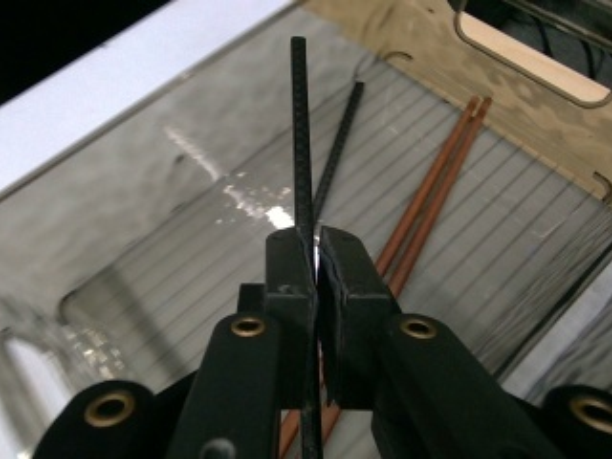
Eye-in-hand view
### What distance is the spot at (492,360) from the camera at? Give it in millimeters.
183 millimetres

### What distance is the spot at (64,230) from the camera at? Give it in millimeters.
173 millimetres

### What distance is the spot at (565,371) from the camera at? Give it in millimeters.
185 millimetres

